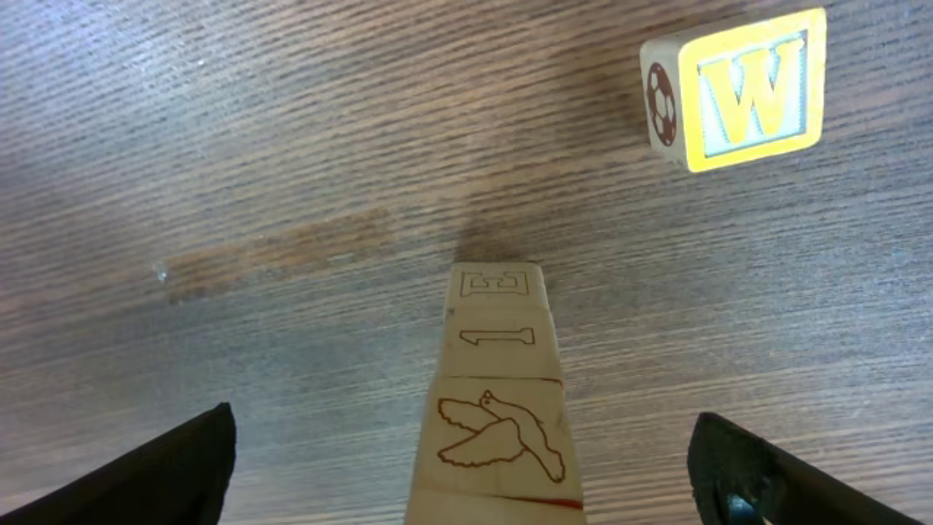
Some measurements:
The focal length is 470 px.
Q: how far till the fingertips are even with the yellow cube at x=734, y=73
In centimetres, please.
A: About 4.0 centimetres
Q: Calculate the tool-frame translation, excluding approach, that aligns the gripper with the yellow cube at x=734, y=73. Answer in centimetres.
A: Right: 6.0 centimetres, then up: 6.6 centimetres
